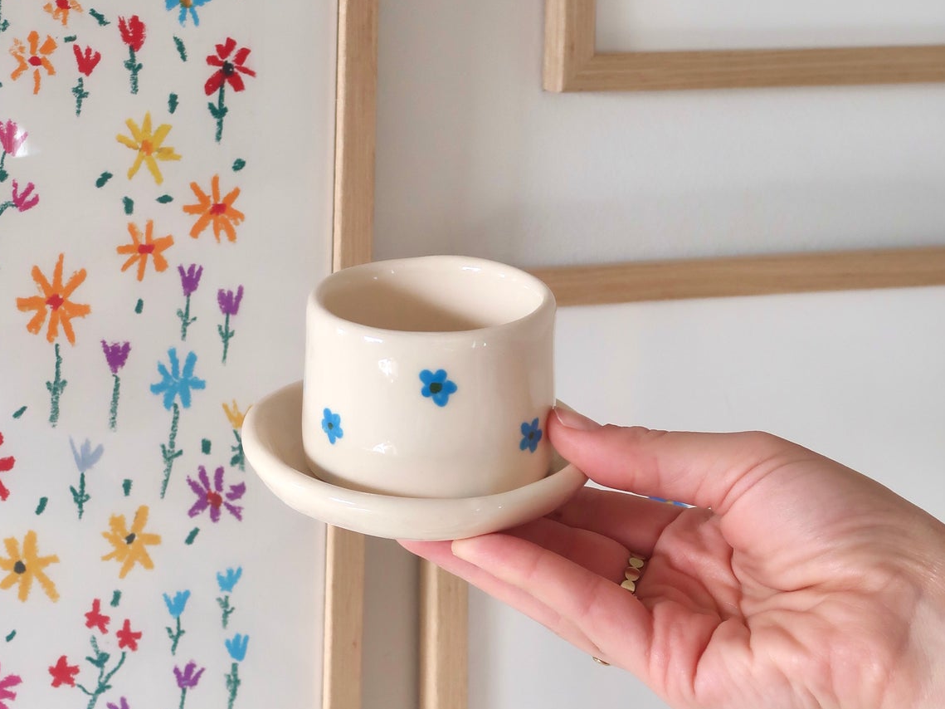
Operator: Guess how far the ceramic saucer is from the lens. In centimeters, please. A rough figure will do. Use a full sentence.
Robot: Measured from the camera, the ceramic saucer is 58 centimeters away.
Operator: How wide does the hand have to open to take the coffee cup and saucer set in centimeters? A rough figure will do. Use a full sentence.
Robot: The width across the coffee cup and saucer set works out to 10 centimeters.
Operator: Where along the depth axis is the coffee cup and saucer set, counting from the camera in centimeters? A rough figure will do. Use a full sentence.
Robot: In camera coordinates, the coffee cup and saucer set has a depth of 58 centimeters.
